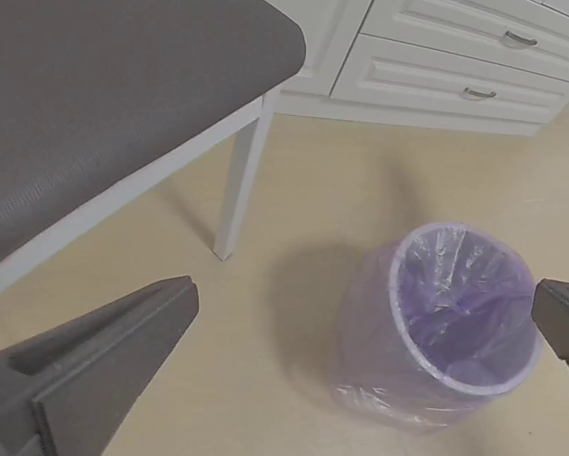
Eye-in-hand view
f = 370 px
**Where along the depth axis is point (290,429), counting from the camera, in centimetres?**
54.7 centimetres.

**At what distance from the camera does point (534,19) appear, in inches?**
24.5 inches.

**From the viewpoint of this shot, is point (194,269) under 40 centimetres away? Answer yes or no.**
No.

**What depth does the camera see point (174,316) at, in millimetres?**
100 millimetres.

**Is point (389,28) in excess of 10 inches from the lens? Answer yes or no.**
Yes.

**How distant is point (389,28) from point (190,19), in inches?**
20.6 inches.

